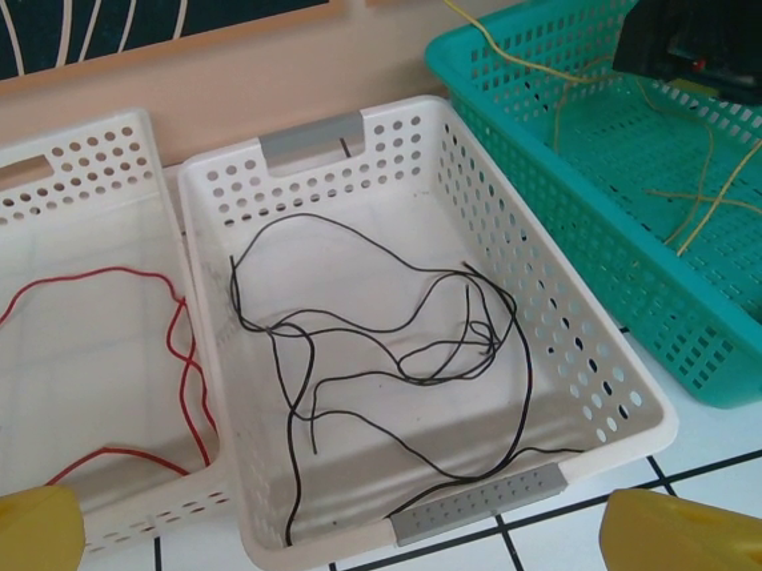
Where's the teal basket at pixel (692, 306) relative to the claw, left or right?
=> right
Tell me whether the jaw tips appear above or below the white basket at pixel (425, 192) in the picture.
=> below
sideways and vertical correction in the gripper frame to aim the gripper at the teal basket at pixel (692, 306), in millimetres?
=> right: 182mm and down: 40mm
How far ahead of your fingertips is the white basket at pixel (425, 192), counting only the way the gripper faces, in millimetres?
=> 386mm
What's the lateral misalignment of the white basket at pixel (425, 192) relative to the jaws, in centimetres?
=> right: 7.6cm
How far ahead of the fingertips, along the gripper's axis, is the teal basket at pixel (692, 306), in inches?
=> 6.9in
